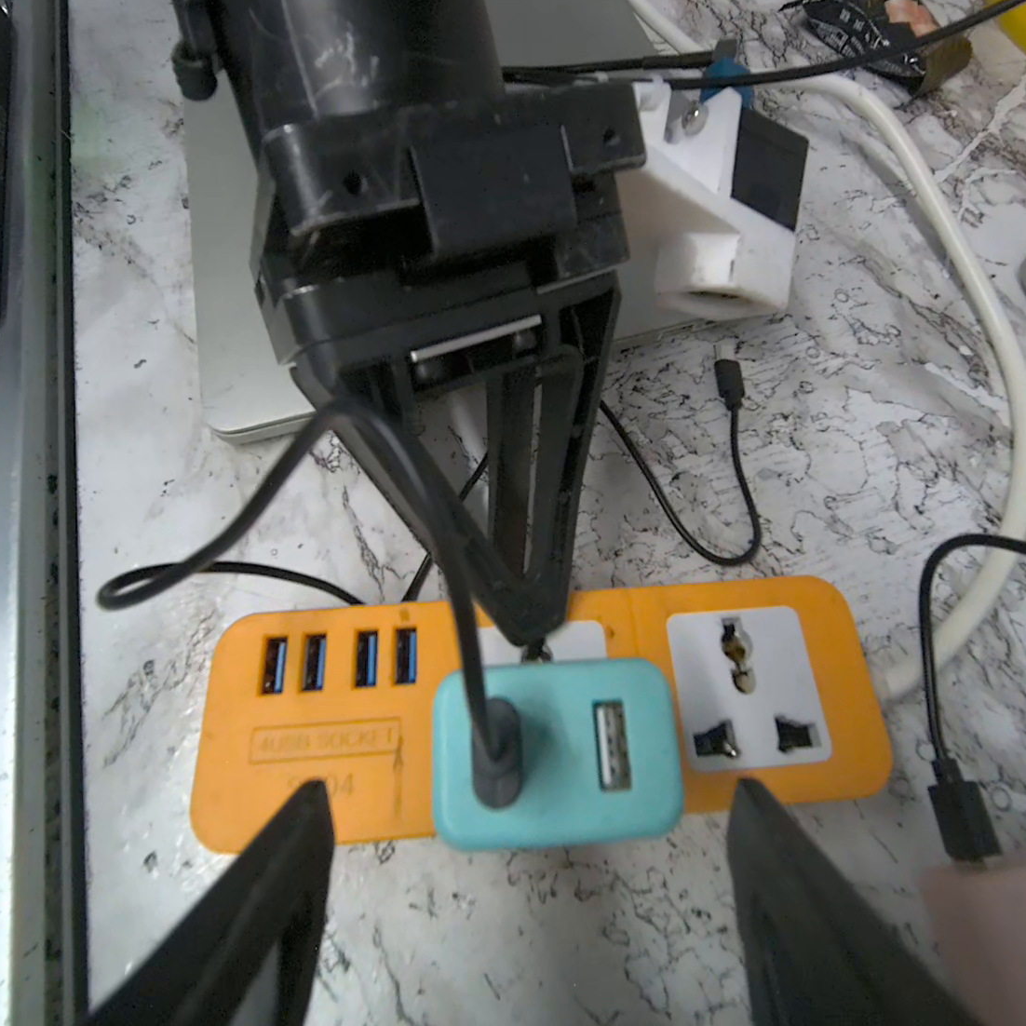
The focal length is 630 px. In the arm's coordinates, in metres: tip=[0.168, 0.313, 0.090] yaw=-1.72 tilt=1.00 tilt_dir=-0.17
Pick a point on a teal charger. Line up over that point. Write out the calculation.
Teal charger: pixel (559, 754)
Going straight down, the gripper lands at: (541, 826)
Offset right in the image ≈ 0.003 m
Offset up in the image ≈ 0.009 m
Image right, in the arm's axes = (cos(yaw), sin(yaw)) = (cos(-1.72), sin(-1.72)) = (-0.149, -0.989)
Image up, in the arm's axes = (-sin(yaw), cos(yaw)) = (0.989, -0.149)
Move = offset right × image right + offset up × image up = 0.003 × (-0.149, -0.989) + 0.009 × (0.989, -0.149) = (0.008, -0.004) m
Goal = tip + move = (0.168, 0.313) + (0.008, -0.004) = (0.176, 0.309) m
Length of the move = √(0.008² + (-0.004)²) = 0.009 m
Lined up before moving (within 0.02 m)? 0.009 < 0.02, so yes
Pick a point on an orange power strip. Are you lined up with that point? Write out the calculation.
Orange power strip: pixel (224, 766)
Going straight down, the gripper lands at: (541, 826)
Offset right in the image ≈ -0.069 m
Offset up in the image ≈ 0.013 m
Image right, in the arm's axes = (cos(yaw), sin(yaw)) = (cos(-1.72), sin(-1.72)) = (-0.149, -0.989)
Image up, in the arm's axes = (-sin(yaw), cos(yaw)) = (0.989, -0.149)
Move = offset right × image right + offset up × image up = -0.069 × (-0.149, -0.989) + 0.013 × (0.989, -0.149) = (0.023, 0.066) m
Goal = tip + move = (0.168, 0.313) + (0.023, 0.066) = (0.191, 0.379) m
Length of the move = √(0.023² + 0.066²) = 0.070 m
Lined up (within 0.02 m)? 0.070 ≥ 0.02, so no
